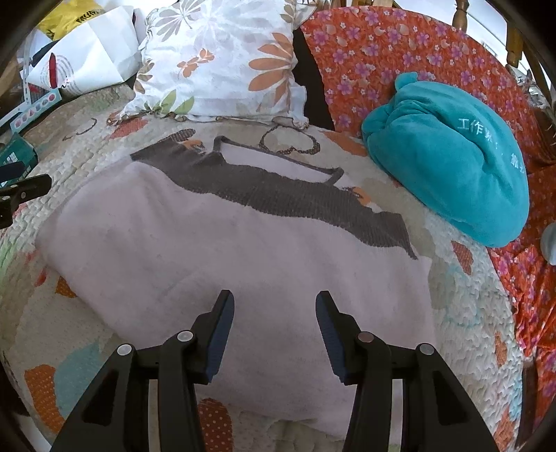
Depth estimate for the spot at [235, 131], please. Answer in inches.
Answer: 12.8 inches
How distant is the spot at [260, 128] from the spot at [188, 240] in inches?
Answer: 10.5 inches
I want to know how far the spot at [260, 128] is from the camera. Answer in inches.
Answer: 13.3 inches
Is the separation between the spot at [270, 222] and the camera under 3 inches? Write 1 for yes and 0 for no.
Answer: 0
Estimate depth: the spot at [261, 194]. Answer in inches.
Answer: 8.2 inches
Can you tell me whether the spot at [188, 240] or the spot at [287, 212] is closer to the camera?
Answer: the spot at [188, 240]
